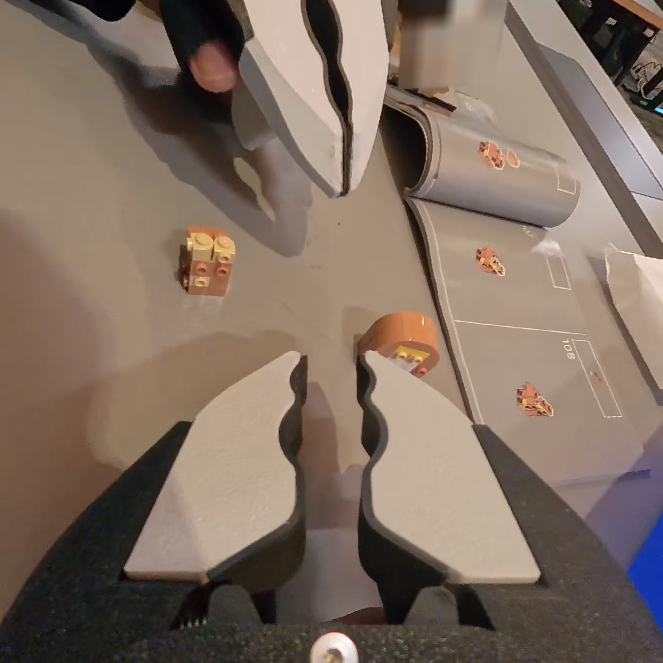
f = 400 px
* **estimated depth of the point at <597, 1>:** 212.5 cm
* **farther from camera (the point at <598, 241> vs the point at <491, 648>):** the point at <598, 241>
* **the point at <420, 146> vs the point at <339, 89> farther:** the point at <420, 146>
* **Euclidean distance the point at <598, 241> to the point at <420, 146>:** 17.9 cm
